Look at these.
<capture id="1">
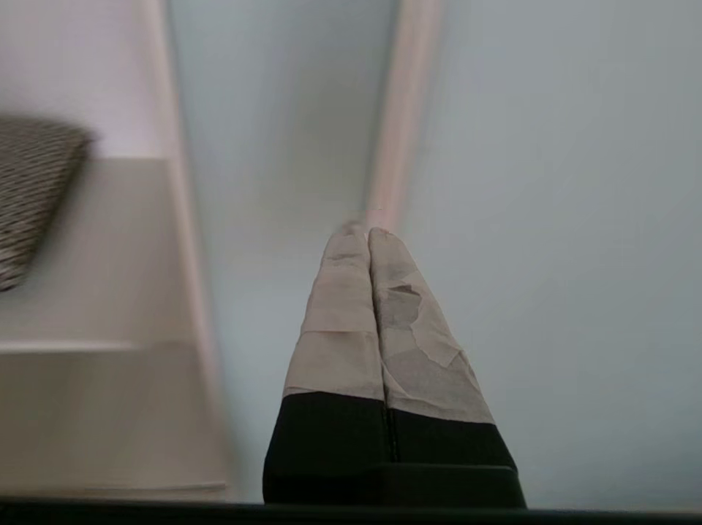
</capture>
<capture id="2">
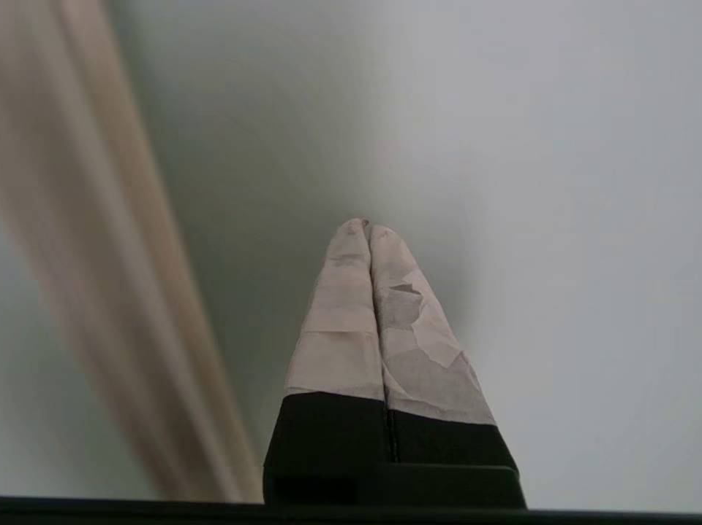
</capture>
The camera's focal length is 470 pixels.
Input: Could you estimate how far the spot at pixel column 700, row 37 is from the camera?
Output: Approximately 15.8 cm.
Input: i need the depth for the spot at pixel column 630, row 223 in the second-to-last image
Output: It's 46.6 cm away.
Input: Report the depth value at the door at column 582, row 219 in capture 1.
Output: Its depth is about 45.5 cm.
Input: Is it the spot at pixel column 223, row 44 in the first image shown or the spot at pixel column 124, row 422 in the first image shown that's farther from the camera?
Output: I think the spot at pixel column 124, row 422 in the first image shown.
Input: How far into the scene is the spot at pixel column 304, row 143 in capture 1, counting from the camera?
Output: Depth: 38.2 cm.
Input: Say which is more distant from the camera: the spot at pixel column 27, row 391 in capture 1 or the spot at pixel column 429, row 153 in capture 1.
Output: The spot at pixel column 27, row 391 in capture 1 is further.
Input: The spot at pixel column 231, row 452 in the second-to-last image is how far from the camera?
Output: It's 75.5 cm away.
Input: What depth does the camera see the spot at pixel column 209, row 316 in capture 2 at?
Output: The camera is 16.9 cm from the spot at pixel column 209, row 316 in capture 2.
